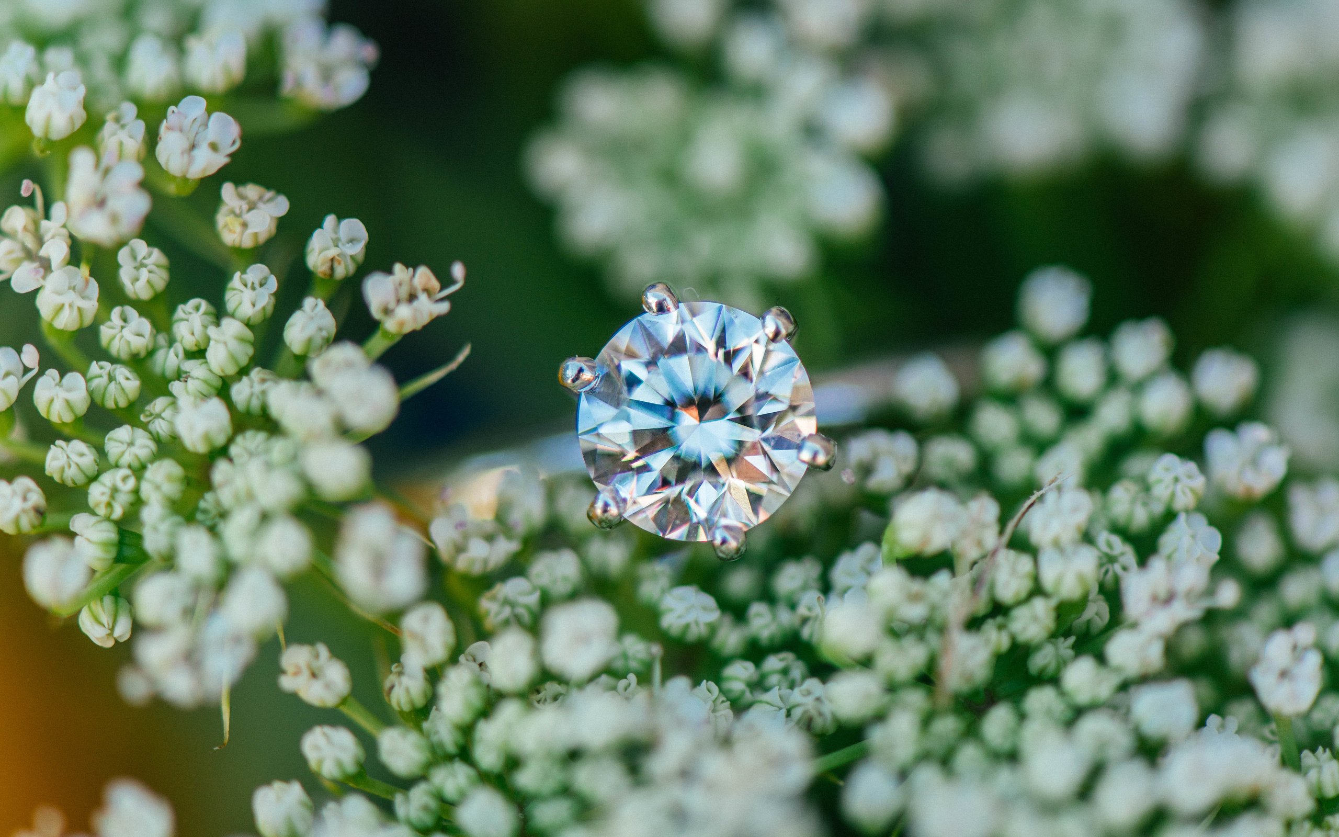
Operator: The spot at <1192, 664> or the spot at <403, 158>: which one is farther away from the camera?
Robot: The spot at <403, 158>.
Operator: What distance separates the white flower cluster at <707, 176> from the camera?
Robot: 64 mm.
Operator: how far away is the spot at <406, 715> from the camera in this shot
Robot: 46 mm.
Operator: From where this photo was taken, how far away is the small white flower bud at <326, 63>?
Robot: 52 mm.
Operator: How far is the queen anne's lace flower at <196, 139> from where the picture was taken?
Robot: 47 mm.
